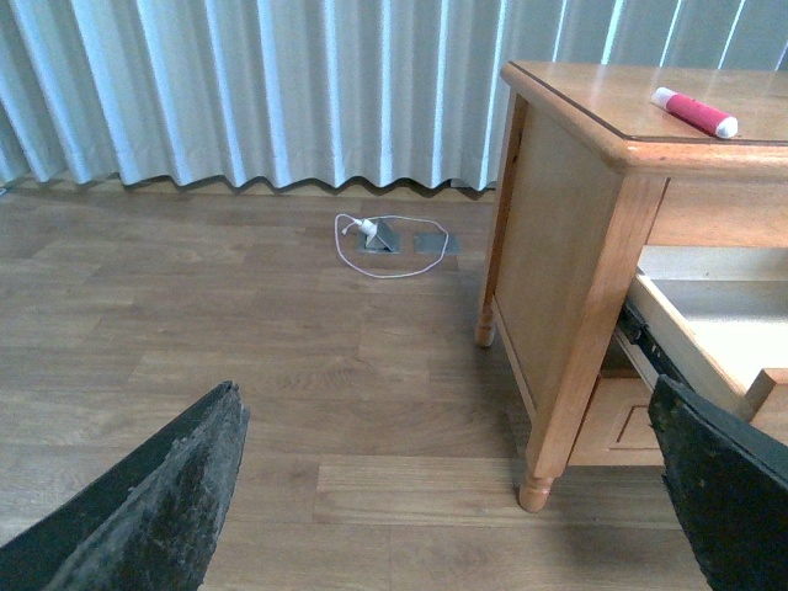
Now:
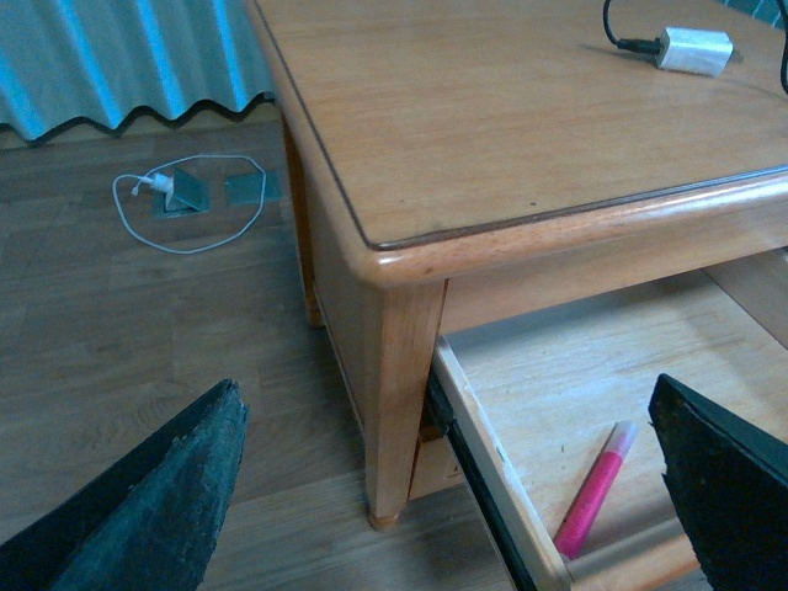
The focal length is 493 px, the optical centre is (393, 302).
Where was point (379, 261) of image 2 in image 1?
[629, 148]
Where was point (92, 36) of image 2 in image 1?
[343, 120]
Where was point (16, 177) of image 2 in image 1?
[262, 210]
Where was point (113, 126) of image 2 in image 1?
[336, 186]
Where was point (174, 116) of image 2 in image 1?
[381, 185]
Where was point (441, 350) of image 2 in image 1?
[640, 275]
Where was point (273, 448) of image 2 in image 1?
[435, 425]
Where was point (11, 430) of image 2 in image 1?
[236, 365]
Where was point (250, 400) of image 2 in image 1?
[418, 387]
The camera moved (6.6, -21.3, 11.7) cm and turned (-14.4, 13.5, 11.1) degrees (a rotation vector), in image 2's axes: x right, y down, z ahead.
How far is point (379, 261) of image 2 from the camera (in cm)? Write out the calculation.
Match in image 1: (629, 148)
Lens distortion: small
Corrected for the turn = (629, 148) rotated by (14.4, -13.5, -11.1) degrees = (472, -19)
Parallax in y = -19 - 261 = -280 px
Pixels from centre = -19 - 302 = -321 px
Depth = (focal length × move down - pixels from centre × move ahead) / parallax = (493 × (-21.3) - (-321) × 11.7) / (-280) = (-10500.9 - (-3755.7)) / (-280) = -6745.2 / (-280) = 24.1 cm
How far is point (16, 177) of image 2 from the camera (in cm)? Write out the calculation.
Match in image 1: (262, 210)
Lens distortion: small
Corrected for the turn = (262, 210) rotated by (14.4, -13.5, -11.1) degrees = (77, 101)
Parallax in y = 101 - 177 = -76 px
Pixels from centre = 101 - 302 = -201 px
Depth = (focal length × move down - pixels from centre × move ahead) / parallax = (493 × (-21.3) - (-201) × 11.7) / (-76) = (-10500.9 - (-2351.7)) / (-76) = -8149.2 / (-76) = 107.2 cm
